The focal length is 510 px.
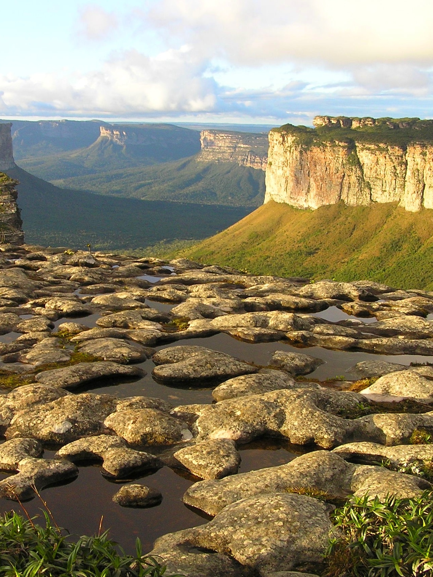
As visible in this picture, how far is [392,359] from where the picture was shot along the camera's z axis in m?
25.5

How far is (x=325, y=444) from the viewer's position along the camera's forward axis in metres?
16.8

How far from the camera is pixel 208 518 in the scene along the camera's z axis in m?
13.1

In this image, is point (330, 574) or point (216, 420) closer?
point (330, 574)

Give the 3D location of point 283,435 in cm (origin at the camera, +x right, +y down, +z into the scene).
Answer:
(226, 498, 1733)

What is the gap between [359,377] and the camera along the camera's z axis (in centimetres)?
2288

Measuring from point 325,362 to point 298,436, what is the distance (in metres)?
8.10

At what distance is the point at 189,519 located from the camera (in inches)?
516

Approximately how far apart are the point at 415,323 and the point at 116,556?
2466cm

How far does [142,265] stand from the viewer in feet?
157

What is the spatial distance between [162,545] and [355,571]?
4.18m

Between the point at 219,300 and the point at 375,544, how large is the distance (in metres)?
23.9

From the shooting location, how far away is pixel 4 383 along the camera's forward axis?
20531 mm

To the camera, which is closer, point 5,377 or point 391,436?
point 391,436

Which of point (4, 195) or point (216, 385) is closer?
point (216, 385)

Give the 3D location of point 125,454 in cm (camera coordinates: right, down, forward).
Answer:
(-272, 497, 1522)

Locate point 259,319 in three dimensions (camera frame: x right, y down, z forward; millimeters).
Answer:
(2468, 1774, 29125)

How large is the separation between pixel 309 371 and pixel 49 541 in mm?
15517

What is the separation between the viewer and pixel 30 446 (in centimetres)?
1579

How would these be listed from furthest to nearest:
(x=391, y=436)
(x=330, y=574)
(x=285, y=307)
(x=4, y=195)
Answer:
(x=4, y=195) > (x=285, y=307) > (x=391, y=436) > (x=330, y=574)

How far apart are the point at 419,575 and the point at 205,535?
459 cm

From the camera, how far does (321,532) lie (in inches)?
452

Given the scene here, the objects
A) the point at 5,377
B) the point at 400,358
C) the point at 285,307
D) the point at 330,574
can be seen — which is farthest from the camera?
the point at 285,307
